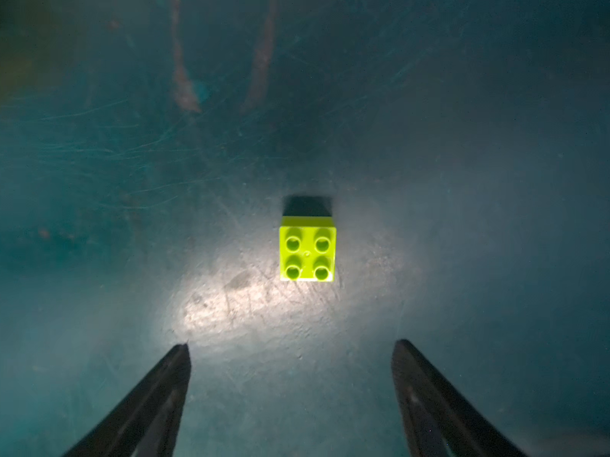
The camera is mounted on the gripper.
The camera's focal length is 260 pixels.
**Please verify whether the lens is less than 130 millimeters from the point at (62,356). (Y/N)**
N

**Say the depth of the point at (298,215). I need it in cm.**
Looks like 16.2 centimeters.

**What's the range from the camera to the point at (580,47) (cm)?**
Close to 14.7 centimeters.

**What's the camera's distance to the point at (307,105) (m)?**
Around 0.145 meters.

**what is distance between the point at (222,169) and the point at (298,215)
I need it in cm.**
About 5.4 centimeters, straight-line.

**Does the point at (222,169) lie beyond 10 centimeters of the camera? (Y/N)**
Y

